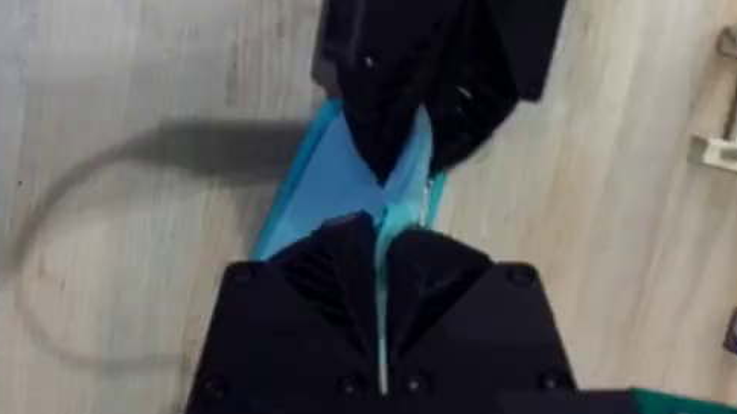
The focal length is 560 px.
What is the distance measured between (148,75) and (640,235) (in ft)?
0.986

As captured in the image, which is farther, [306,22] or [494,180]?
[494,180]

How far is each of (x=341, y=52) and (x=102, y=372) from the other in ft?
0.726

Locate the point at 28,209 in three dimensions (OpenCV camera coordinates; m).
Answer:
(-0.170, 0.001, 0.281)

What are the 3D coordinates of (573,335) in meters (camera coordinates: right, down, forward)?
(0.128, 0.081, 0.350)

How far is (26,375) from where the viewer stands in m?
0.295

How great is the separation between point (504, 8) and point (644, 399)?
28.9 centimetres

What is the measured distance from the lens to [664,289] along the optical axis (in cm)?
35.7

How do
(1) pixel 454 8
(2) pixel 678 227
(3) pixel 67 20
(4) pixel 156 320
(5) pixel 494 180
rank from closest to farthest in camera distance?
1. (1) pixel 454 8
2. (3) pixel 67 20
3. (4) pixel 156 320
4. (5) pixel 494 180
5. (2) pixel 678 227

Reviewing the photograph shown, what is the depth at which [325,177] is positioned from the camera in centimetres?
26.5

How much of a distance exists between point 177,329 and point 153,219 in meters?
0.062

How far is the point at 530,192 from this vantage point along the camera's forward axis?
328 mm

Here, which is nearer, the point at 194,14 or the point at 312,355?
the point at 312,355

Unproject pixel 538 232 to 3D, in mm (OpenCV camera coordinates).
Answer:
(102, 15, 334)

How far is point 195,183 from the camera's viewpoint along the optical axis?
293 millimetres

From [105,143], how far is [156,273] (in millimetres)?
72

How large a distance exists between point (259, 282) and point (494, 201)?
0.689 ft

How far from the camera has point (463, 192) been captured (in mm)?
321

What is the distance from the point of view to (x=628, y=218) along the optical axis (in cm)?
34.3

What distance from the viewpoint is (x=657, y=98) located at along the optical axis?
333 mm

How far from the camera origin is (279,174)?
300mm

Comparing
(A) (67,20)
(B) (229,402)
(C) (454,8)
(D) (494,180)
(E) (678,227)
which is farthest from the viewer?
(E) (678,227)

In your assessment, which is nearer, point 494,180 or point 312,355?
point 312,355
